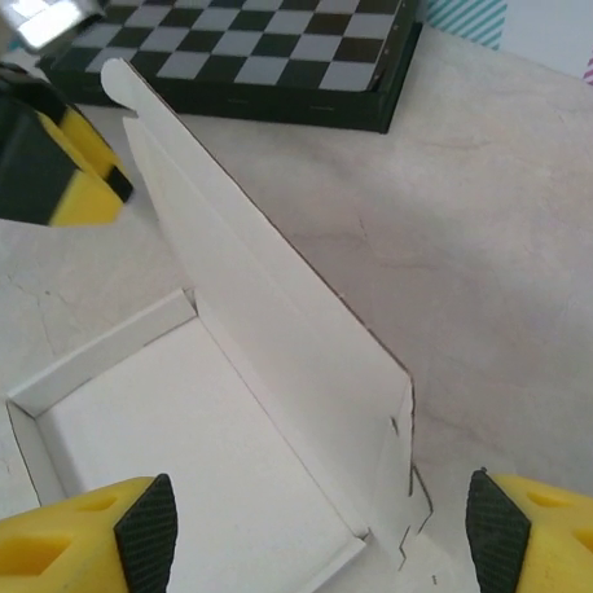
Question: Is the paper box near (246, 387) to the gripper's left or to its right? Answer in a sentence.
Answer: The paper box near (246, 387) lies to the gripper's left.

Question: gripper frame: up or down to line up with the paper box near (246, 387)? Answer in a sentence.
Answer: In the gripper frame, pointing straight at the paper box near (246, 387) requires the gripper to move down.

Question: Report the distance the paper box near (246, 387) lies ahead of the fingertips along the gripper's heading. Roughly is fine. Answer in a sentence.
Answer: Projected onto the approach axis, the distance from the fingertips to the paper box near (246, 387) comes to 208 millimeters.

